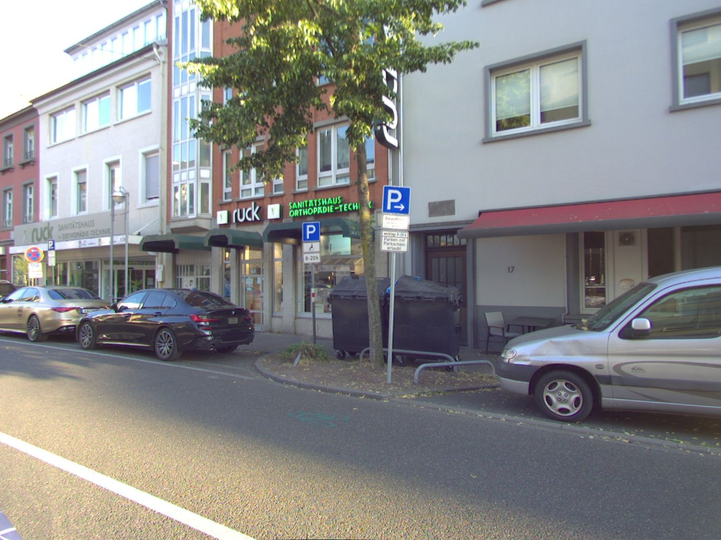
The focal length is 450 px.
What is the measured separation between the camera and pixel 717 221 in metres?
6.78

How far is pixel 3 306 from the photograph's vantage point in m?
12.4

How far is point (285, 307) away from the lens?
12776 mm

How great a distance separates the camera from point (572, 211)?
8706 mm

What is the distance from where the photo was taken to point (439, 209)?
422 inches

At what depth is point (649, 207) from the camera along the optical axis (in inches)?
312

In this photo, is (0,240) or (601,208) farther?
(0,240)

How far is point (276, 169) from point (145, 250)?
8866 mm

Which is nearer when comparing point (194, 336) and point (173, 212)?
point (194, 336)

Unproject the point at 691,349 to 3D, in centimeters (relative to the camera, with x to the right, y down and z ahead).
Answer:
(322, 76, 466)

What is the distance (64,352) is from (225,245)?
16.9ft

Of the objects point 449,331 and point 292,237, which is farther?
point 292,237

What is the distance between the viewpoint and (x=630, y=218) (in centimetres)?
723

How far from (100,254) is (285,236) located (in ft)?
30.9

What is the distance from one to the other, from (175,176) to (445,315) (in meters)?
11.1

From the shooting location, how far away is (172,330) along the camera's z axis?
8389mm

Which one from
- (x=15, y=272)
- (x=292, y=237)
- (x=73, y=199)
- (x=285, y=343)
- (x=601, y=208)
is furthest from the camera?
(x=15, y=272)

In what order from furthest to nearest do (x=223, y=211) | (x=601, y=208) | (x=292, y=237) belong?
(x=223, y=211) → (x=292, y=237) → (x=601, y=208)

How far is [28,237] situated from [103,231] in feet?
18.7

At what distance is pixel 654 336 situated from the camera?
15.6 ft

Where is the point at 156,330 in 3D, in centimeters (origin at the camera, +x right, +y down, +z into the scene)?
(-411, 119, 875)

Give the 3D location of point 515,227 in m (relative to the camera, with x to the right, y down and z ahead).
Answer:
(2.67, -0.71, 8.04)

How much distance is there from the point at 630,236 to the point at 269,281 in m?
8.92
